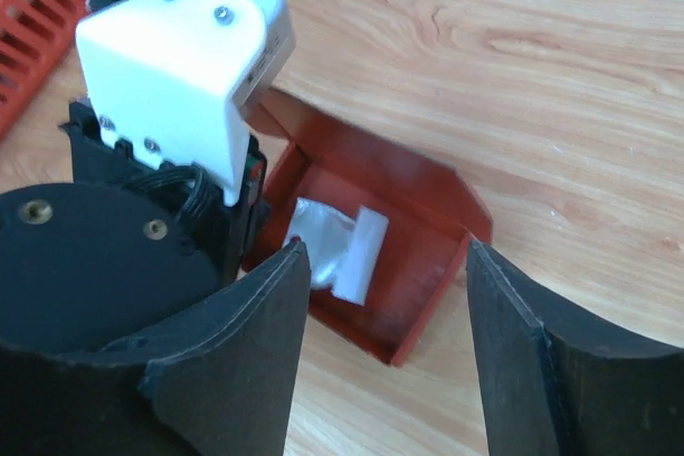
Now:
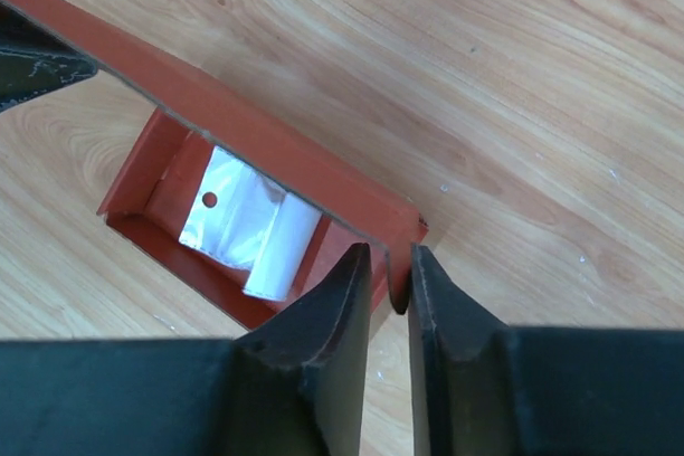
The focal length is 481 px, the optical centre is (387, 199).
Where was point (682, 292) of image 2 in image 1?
[634, 218]
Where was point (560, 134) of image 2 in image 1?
[512, 132]
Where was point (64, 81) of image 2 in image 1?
moved
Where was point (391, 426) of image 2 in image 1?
[439, 382]
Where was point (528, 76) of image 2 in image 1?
[479, 101]
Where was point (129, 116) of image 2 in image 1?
hidden
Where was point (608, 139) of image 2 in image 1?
[546, 127]
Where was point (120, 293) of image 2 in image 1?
hidden
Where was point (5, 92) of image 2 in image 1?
moved
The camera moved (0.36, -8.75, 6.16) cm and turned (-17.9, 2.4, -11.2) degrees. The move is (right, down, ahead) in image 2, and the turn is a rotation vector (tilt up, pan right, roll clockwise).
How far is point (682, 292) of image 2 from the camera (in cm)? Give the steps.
Match in image 1: (634, 218)
Lens distortion: small
With the camera's turn undone = (634, 218) rotated by (17.9, -2.4, 11.2) degrees = (620, 113)
Parallax in y = 113 - 292 = -179 px
Pixels from centre = 113 - 199 = -86 px
Depth = (focal length × move down - pixels from centre × move ahead) / parallax = (481 × (-8.75) - (-86) × 6.16) / (-179) = (-4208.75 - (-529.76)) / (-179) = -3678.99 / (-179) = 20.6 cm
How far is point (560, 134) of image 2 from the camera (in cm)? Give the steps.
Match in image 1: (512, 132)
Lens distortion: small
With the camera's turn undone = (512, 132) rotated by (17.9, -2.4, 11.2) degrees = (528, -4)
Parallax in y = -4 - 134 = -138 px
Pixels from centre = -4 - 199 = -203 px
Depth = (focal length × move down - pixels from centre × move ahead) / parallax = (481 × (-8.75) - (-203) × 6.16) / (-138) = (-4208.75 - (-1250.48)) / (-138) = -2958.27 / (-138) = 21.4 cm
